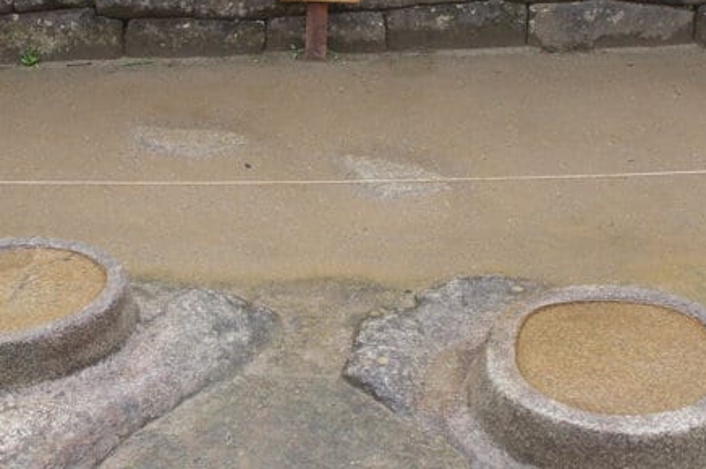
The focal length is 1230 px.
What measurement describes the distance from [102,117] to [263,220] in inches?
48.1

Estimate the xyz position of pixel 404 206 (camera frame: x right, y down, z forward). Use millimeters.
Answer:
(205, -115, 4962)

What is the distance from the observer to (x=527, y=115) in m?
5.70

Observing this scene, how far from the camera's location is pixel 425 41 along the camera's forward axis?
630cm

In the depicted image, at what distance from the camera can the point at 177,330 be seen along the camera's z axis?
3.98m

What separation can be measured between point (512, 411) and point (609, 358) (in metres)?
0.40

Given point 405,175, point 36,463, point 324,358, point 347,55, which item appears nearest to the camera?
point 36,463

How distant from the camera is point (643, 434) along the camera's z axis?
3312 millimetres

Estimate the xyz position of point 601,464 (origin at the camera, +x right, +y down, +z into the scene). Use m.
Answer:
(0.67, 0.62, 3.36)

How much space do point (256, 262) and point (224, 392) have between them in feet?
2.75

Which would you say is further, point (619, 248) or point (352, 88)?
point (352, 88)

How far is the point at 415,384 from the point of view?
386cm

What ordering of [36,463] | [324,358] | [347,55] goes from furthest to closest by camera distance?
[347,55]
[324,358]
[36,463]

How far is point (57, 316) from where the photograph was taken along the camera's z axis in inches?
149

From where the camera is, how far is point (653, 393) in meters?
3.53

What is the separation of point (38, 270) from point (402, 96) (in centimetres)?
237

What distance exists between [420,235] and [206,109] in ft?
4.81

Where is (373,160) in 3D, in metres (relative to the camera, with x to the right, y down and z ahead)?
(0.09, -0.32, 5.30)

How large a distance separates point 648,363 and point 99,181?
2.43 m

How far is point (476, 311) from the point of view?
4.26 m

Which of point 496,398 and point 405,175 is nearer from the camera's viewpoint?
point 496,398

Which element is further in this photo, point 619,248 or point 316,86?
point 316,86

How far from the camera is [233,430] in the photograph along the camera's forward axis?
3.66m
